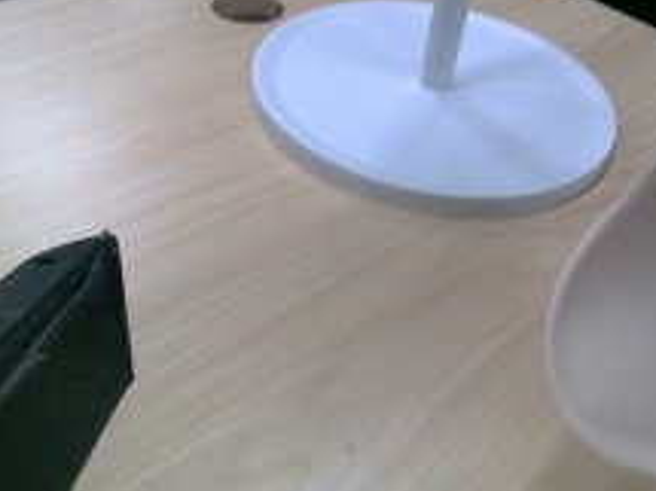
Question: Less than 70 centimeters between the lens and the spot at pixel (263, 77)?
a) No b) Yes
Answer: b)

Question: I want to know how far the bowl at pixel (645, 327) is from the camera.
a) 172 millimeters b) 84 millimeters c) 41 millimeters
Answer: a)

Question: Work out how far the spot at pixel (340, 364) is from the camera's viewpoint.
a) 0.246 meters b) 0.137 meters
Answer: a)

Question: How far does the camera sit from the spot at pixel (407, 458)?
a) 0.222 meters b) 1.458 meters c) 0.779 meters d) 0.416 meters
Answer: a)

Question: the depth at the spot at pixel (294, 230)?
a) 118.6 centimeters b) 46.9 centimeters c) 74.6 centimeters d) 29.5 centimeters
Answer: d)

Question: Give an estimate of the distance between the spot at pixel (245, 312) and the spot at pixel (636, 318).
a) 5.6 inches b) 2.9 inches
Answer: a)

